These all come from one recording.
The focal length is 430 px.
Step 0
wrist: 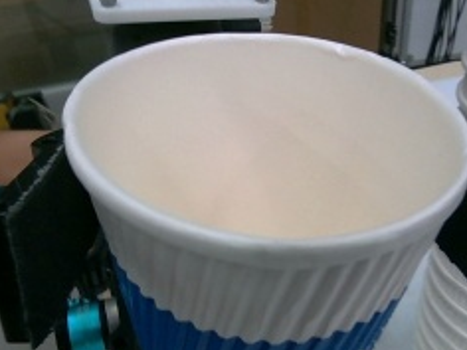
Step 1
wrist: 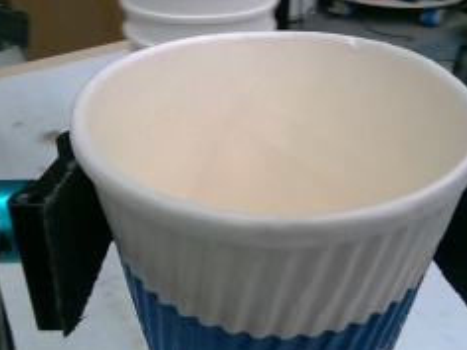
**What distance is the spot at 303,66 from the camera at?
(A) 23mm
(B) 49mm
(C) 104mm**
C

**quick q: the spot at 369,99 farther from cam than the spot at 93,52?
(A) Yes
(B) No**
B

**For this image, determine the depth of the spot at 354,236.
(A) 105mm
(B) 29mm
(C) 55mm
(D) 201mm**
C

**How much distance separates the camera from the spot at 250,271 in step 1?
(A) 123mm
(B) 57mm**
B

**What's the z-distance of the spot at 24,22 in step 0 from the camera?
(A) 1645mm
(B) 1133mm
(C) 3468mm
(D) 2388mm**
D

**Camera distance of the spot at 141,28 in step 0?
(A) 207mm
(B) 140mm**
B

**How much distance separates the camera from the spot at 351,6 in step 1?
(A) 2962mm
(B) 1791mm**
A

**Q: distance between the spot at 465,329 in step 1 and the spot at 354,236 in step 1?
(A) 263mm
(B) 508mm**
A

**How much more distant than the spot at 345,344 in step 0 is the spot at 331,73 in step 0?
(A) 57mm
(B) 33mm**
B

